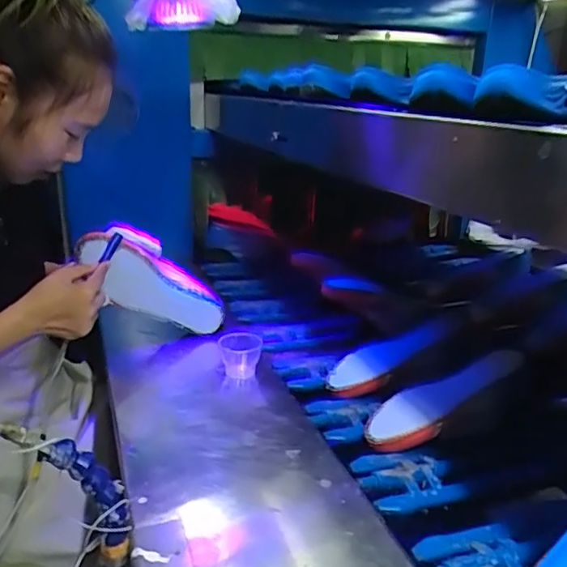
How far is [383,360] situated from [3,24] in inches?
26.14

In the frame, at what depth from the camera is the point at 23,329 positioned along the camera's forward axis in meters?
0.689

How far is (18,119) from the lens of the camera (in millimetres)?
669

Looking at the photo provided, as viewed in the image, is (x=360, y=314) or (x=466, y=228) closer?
(x=360, y=314)

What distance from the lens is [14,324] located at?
68.4cm

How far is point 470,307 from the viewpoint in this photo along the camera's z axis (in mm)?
1253

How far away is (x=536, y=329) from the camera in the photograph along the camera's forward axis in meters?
1.134

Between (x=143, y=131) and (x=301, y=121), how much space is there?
0.646 m

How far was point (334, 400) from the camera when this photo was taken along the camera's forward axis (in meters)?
0.833

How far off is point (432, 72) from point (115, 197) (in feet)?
3.477

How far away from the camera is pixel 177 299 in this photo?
0.881m

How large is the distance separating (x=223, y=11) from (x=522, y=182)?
1.490 ft

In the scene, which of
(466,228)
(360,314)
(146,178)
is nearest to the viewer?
(360,314)

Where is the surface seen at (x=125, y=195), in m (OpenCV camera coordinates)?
(-0.413, -0.231, 1.466)

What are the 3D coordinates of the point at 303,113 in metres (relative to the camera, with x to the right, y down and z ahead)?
(0.028, -0.241, 0.792)

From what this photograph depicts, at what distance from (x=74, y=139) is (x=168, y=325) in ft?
1.119

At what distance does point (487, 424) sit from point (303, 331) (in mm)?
410

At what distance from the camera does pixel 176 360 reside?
916 millimetres

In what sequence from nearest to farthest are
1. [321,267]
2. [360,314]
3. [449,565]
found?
[449,565], [360,314], [321,267]

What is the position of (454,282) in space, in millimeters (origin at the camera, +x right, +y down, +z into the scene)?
(409, -3, 1340)

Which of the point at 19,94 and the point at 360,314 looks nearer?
the point at 19,94

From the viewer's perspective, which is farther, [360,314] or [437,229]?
[437,229]

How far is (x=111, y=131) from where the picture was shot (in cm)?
139.2
